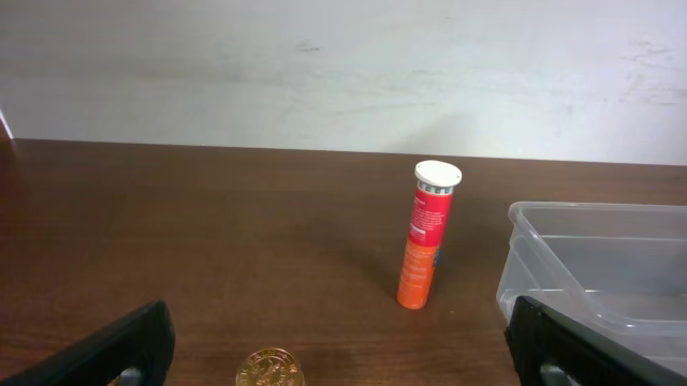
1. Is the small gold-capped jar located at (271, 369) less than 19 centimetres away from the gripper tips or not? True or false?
True
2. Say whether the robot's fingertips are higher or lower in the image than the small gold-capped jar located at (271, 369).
Higher
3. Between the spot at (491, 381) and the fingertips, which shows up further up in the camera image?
The fingertips
